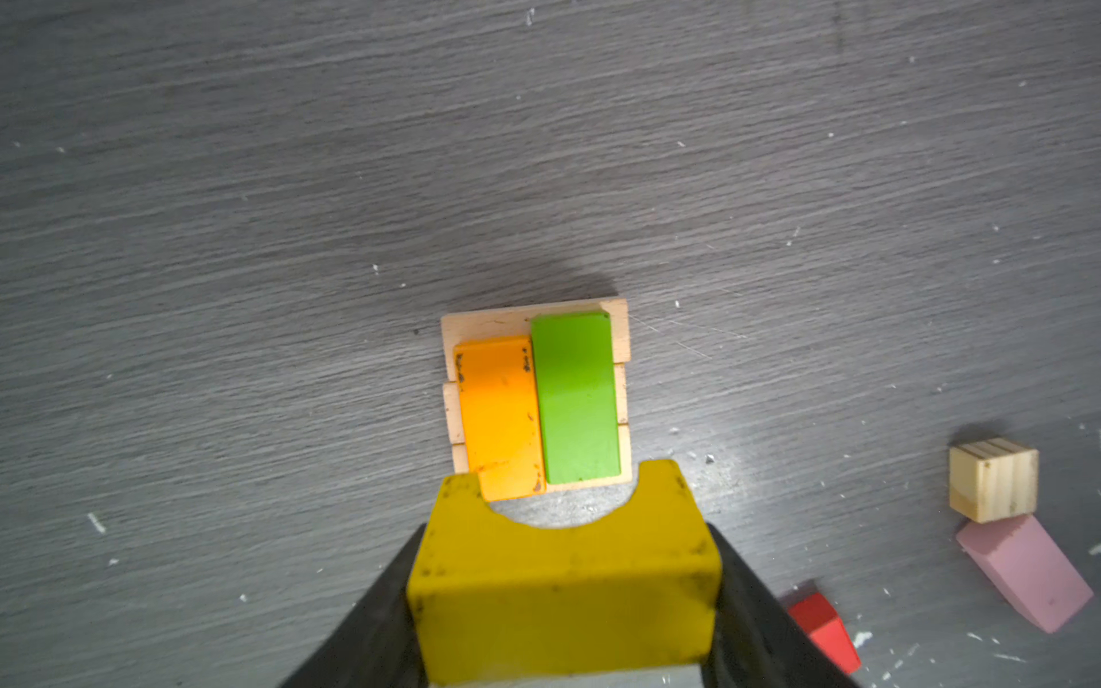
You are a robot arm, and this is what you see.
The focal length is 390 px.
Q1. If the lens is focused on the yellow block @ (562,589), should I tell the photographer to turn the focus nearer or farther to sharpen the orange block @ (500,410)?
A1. farther

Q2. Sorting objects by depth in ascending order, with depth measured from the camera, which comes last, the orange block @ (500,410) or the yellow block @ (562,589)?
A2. the orange block

